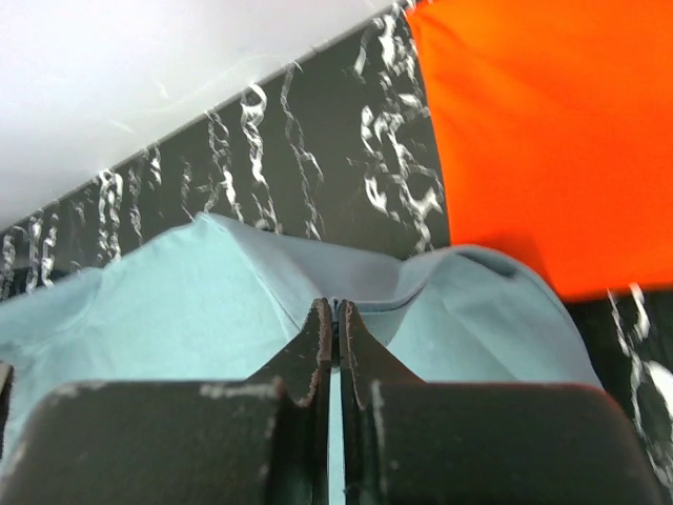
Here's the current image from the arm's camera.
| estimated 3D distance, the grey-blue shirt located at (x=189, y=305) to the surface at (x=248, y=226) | 92 mm |
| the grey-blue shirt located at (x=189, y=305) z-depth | 361 mm |
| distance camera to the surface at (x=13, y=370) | 474 mm |
